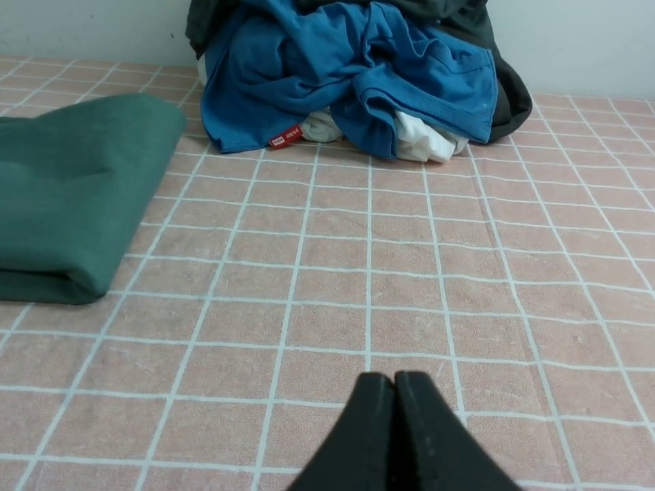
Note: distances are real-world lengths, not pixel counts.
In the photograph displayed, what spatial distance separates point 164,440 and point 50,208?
17.2cm

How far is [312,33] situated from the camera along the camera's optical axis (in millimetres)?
557

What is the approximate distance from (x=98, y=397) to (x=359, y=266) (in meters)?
0.187

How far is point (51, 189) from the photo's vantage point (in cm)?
40.7

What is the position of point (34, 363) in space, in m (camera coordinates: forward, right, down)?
(0.333, -0.151, 0.062)

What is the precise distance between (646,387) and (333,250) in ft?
0.716

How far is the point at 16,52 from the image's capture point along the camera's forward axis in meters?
0.734

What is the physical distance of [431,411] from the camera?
0.095 m

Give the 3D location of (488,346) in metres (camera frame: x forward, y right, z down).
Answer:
(0.364, 0.097, 0.061)

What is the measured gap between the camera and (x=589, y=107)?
0.761m

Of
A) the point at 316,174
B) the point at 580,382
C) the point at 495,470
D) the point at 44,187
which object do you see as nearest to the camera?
the point at 495,470

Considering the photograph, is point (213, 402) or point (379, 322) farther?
point (379, 322)

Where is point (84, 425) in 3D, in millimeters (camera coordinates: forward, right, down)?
(299, -113, 85)

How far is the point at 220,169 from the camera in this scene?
54.6 centimetres

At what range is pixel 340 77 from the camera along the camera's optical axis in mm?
574

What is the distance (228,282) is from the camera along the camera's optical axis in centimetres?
40.2

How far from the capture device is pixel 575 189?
1.818 ft

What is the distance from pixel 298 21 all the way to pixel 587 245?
0.314 metres

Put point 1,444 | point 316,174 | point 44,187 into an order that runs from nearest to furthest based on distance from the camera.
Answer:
1. point 1,444
2. point 44,187
3. point 316,174

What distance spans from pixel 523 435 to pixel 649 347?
4.75 inches

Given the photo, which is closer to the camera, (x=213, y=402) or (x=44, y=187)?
(x=213, y=402)

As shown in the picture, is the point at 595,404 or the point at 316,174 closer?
the point at 595,404

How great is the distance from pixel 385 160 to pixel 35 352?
0.350 m
